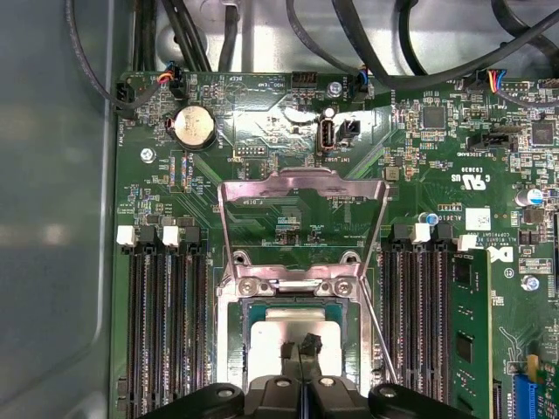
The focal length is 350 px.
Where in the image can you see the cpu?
[278, 336]

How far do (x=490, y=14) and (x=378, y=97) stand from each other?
0.09 m

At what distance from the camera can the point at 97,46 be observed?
160mm

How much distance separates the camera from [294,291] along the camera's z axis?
6.67 inches

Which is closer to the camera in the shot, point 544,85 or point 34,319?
point 34,319

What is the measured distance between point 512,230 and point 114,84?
21.7cm

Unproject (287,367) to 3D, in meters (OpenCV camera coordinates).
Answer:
(0.004, 0.060, 0.135)

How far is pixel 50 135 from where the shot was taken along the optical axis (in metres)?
0.13

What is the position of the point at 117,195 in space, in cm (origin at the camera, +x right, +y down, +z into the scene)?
(-8.2, -0.9, 17.5)

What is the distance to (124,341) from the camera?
0.556ft

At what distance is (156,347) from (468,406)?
14.8cm

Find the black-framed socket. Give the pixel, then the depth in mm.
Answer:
[245,322], 169 mm

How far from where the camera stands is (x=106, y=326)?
0.553 feet

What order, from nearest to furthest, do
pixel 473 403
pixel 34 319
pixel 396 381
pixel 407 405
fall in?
pixel 407 405, pixel 34 319, pixel 473 403, pixel 396 381

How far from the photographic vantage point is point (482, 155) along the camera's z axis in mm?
180

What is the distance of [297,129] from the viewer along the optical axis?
17.9cm

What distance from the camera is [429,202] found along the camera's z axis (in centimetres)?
17.9

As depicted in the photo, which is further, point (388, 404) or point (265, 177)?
point (265, 177)

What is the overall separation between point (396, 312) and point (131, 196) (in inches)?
5.72
